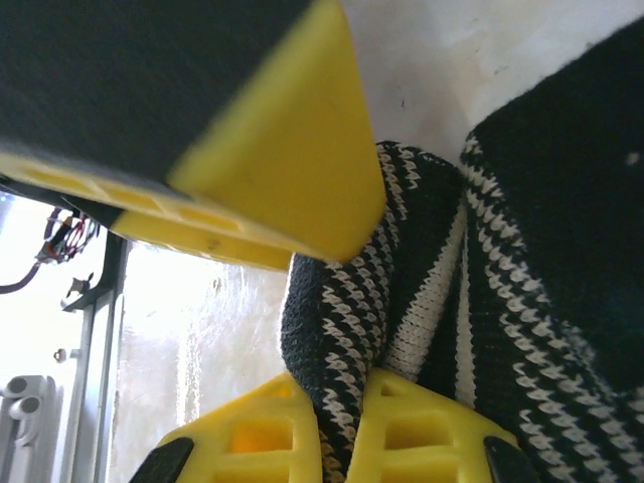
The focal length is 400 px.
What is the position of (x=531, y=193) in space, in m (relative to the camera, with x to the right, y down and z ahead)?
(0.044, -0.011, 0.082)

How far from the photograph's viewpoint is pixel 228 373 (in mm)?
153

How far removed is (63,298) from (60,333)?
28 millimetres

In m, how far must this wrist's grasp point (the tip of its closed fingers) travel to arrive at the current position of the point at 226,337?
0.077

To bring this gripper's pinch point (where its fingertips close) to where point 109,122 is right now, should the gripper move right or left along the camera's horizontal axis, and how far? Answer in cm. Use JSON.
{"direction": "left", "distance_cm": 2.5}

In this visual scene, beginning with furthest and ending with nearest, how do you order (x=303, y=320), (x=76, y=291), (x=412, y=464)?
(x=76, y=291) → (x=303, y=320) → (x=412, y=464)

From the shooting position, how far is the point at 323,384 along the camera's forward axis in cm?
7.3

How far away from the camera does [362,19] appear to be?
156mm

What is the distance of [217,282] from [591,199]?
0.140m

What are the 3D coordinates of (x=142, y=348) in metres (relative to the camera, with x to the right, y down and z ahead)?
(-0.093, 0.053, 0.204)

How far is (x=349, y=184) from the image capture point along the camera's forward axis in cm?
6.7

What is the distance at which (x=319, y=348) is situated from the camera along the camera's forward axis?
7.6 centimetres

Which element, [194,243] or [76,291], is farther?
[76,291]

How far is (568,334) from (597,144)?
0.041 m

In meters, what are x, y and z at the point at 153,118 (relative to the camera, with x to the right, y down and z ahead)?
(-0.020, -0.015, 0.046)

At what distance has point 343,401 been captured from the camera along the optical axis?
0.072m

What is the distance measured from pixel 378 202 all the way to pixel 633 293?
0.047 metres

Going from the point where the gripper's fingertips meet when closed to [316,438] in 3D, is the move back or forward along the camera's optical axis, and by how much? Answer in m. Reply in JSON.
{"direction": "back", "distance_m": 0.030}

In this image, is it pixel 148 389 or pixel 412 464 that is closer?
pixel 412 464

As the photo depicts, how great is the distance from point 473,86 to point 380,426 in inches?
3.82

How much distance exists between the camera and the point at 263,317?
148 mm

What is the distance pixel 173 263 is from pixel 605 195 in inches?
7.33

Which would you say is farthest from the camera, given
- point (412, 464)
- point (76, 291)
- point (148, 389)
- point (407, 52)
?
point (76, 291)

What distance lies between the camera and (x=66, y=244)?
0.310m

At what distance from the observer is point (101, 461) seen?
0.662ft

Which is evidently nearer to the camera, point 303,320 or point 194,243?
point 303,320

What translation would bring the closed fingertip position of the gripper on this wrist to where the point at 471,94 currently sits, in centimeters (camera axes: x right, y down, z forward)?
(4.3, -8.0, 2.1)
